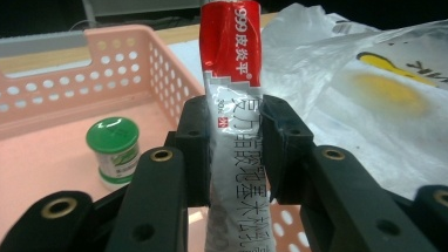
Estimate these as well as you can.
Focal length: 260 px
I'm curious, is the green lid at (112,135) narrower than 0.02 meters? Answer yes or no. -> no
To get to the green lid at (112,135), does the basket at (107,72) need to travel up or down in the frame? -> down
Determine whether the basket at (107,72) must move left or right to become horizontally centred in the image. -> right
